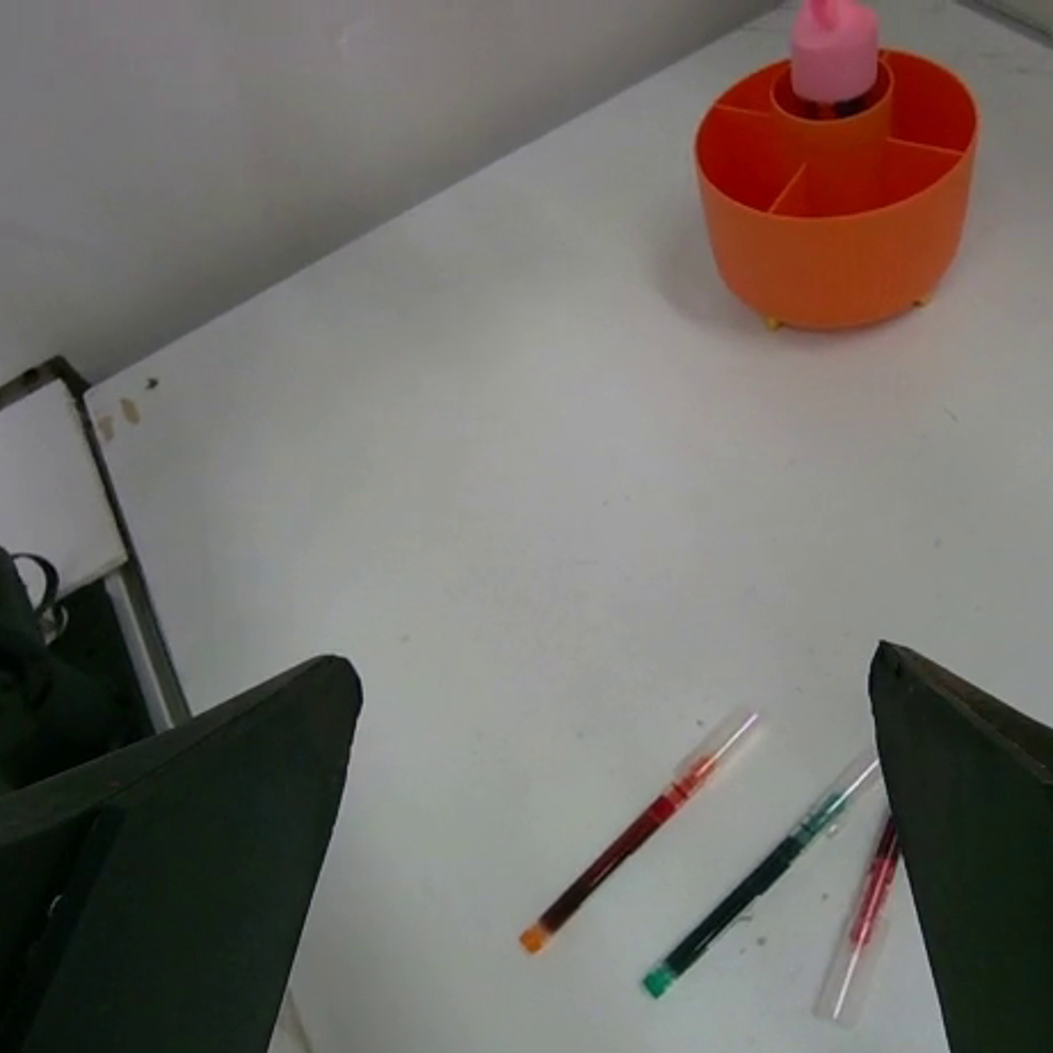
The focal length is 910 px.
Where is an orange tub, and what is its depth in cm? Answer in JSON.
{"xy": [834, 215], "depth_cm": 48.1}
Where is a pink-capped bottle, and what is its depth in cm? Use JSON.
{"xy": [834, 33], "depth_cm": 42.1}
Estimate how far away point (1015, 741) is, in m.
0.100
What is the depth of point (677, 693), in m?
0.429
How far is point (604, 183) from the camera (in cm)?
64.1
